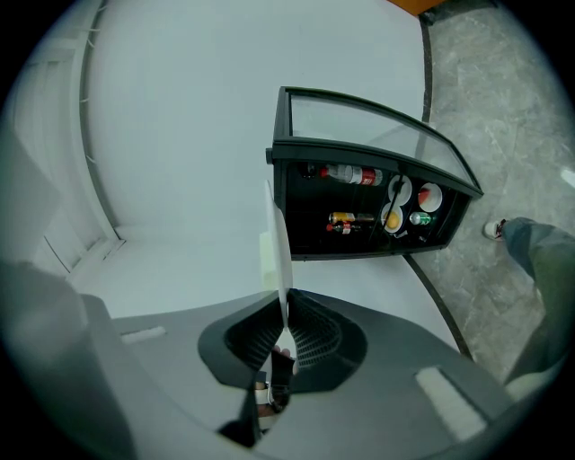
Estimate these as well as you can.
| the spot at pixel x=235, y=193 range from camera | 73.9 cm. |
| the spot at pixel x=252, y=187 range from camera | 72.4 cm. |
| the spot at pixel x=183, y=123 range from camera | 49.7 cm. |
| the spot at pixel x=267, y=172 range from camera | 68.6 cm. |
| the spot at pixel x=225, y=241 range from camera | 91.9 cm. |
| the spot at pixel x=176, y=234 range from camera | 87.2 cm. |
